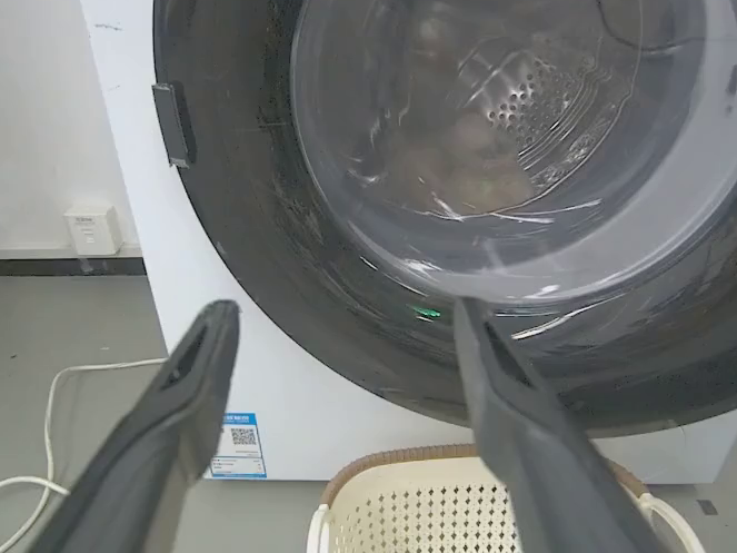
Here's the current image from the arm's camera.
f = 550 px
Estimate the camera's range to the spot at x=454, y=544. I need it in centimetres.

That's 58.4 centimetres.

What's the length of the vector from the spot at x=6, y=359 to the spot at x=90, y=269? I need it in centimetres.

Just about 30.1 centimetres.

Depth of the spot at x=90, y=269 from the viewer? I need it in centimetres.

The camera is 119.4 centimetres from the spot at x=90, y=269.

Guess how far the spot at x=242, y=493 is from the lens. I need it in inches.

Around 26.9 inches.

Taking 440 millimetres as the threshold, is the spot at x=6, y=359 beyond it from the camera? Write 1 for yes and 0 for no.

1

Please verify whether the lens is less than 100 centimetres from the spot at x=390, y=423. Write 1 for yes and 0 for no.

1

